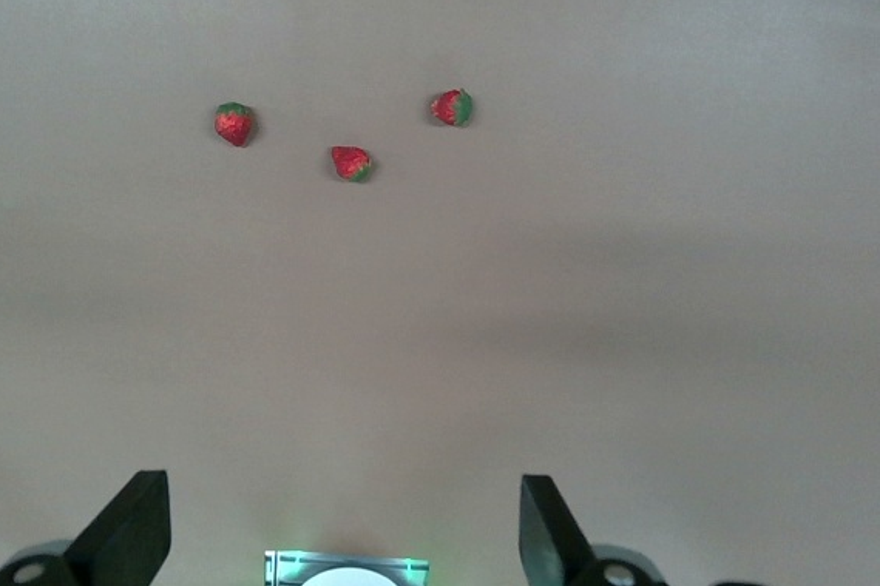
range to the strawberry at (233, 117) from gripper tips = 43.1 cm
